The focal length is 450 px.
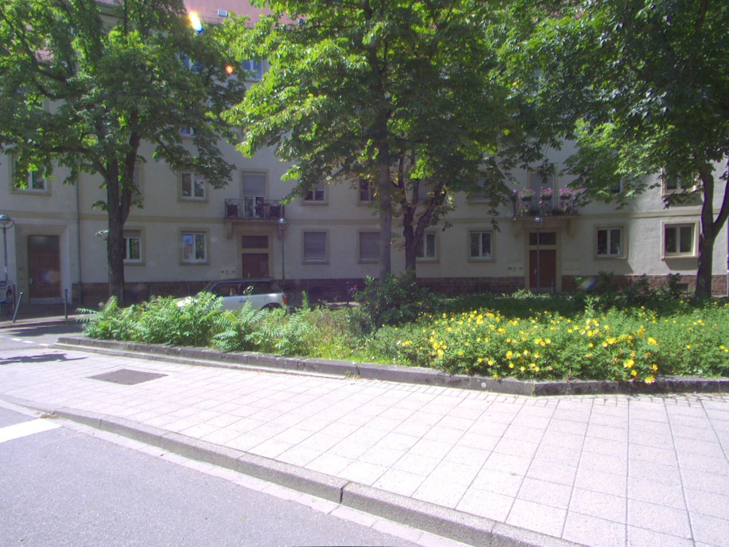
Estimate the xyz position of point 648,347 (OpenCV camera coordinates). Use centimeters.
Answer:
(308, 77, 502)

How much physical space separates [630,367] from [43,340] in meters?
12.3

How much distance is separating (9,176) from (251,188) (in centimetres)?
1042

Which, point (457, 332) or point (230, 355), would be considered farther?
point (230, 355)

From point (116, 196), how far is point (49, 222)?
4.75 meters

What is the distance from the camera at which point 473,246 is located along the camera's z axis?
2522cm

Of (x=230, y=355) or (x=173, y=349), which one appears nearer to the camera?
(x=230, y=355)

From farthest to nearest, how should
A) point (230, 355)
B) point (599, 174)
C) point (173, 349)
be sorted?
1. point (599, 174)
2. point (173, 349)
3. point (230, 355)

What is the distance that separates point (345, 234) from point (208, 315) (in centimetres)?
1597

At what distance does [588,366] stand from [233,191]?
67.7 ft

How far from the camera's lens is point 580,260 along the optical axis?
78.2 feet

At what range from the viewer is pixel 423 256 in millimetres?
24779

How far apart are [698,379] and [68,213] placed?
22812 mm

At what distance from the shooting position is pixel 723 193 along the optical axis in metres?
22.1

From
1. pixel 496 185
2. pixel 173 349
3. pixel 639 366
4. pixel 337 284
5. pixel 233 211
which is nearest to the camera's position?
pixel 639 366

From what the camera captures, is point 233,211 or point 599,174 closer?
point 599,174

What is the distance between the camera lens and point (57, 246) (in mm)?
20113

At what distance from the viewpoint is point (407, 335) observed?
246 inches

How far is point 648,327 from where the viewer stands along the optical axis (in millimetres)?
5742

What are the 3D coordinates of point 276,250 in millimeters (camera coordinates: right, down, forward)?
(-4643, -1191, 23419)

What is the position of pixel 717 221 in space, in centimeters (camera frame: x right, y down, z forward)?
(1452, -204, 1922)

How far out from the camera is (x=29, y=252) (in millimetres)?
19488

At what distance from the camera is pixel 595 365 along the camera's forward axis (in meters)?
4.94
